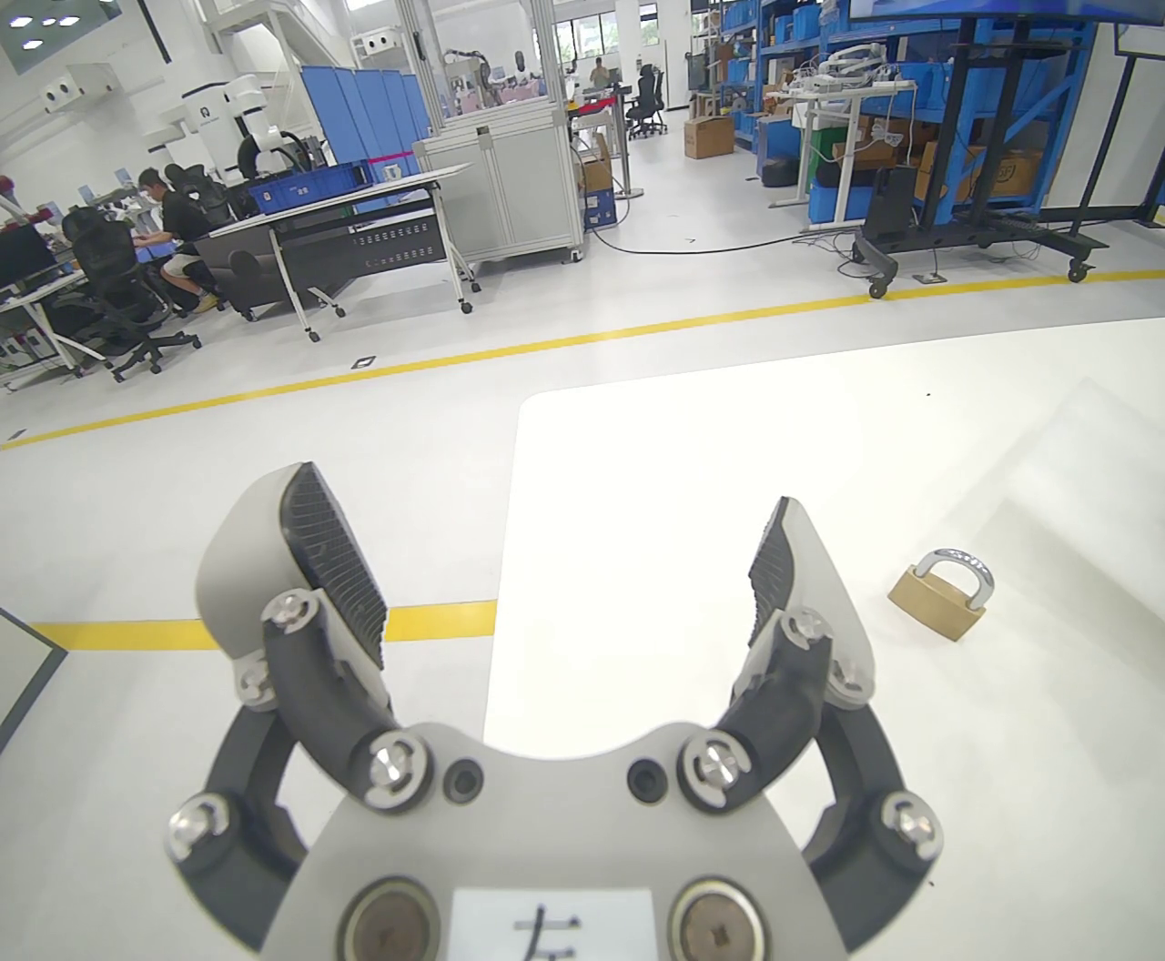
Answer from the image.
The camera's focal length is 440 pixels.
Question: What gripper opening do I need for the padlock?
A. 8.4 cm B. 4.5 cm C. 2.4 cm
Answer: B. 4.5 cm

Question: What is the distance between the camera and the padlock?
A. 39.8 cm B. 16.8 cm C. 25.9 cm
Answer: C. 25.9 cm

